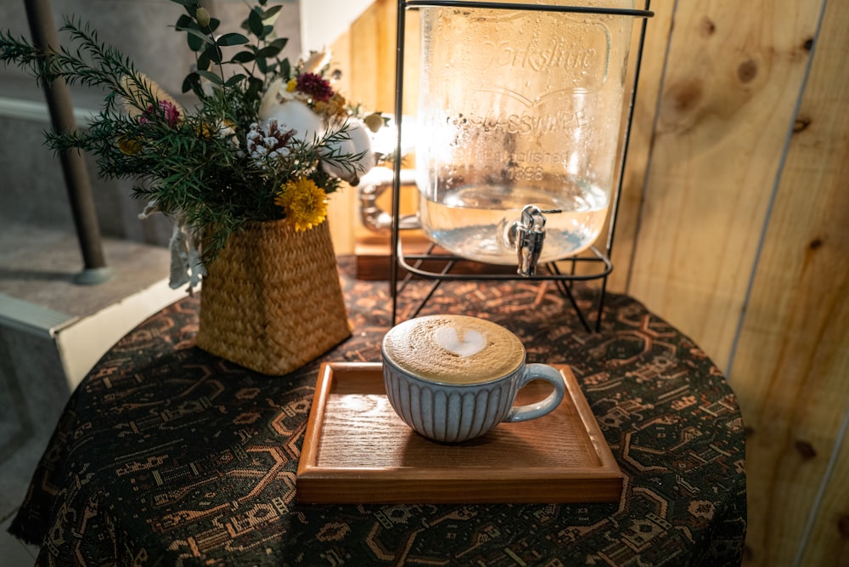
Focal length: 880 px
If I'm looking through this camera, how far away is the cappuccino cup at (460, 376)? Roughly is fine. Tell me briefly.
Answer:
Its depth is about 64 cm.
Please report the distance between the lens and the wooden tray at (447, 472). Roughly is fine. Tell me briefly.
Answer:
The camera is 65 cm from the wooden tray at (447, 472).
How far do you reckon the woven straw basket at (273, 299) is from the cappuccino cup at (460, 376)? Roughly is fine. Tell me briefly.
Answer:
About 22 cm apart.
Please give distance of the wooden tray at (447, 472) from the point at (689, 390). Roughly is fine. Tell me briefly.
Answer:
Best guess: 27 cm.
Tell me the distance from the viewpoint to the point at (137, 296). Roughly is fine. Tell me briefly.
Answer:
103 cm or so.
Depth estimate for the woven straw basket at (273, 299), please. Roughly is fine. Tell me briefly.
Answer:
77 cm.
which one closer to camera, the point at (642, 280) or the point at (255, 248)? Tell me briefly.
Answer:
Closer: the point at (255, 248)
